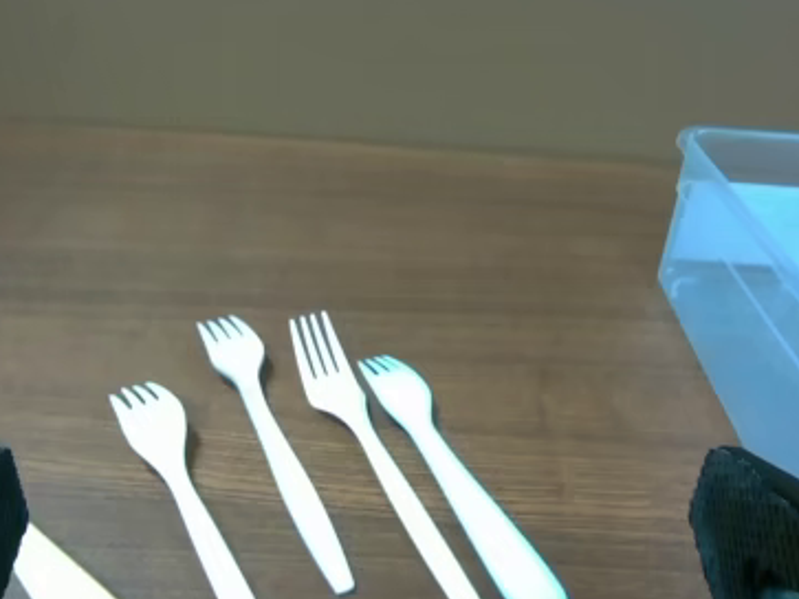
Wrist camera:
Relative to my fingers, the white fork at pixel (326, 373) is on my left.
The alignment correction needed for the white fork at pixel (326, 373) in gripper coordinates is 1.9 cm to the left and 15.3 cm down.
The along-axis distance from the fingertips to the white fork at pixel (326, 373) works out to 22.3 cm.
